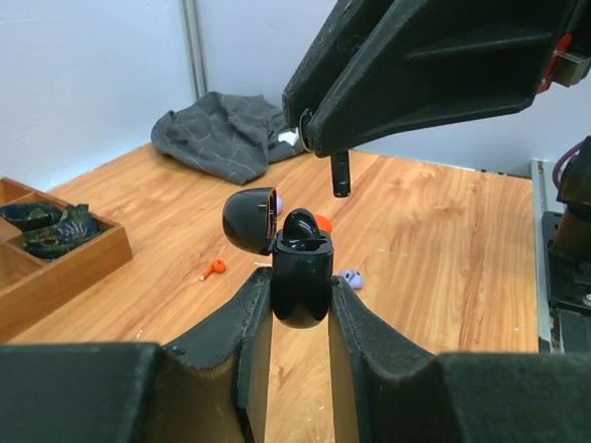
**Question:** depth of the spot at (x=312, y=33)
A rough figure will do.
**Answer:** The camera is 78 cm from the spot at (x=312, y=33).

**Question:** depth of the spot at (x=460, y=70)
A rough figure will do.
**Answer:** The camera is 12 cm from the spot at (x=460, y=70).

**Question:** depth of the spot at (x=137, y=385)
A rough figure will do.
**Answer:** The camera is 4 cm from the spot at (x=137, y=385).

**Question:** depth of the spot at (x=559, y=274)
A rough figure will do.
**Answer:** The camera is 43 cm from the spot at (x=559, y=274).

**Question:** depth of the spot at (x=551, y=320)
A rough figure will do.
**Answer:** The camera is 39 cm from the spot at (x=551, y=320).

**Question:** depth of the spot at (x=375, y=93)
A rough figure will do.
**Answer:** The camera is 12 cm from the spot at (x=375, y=93).

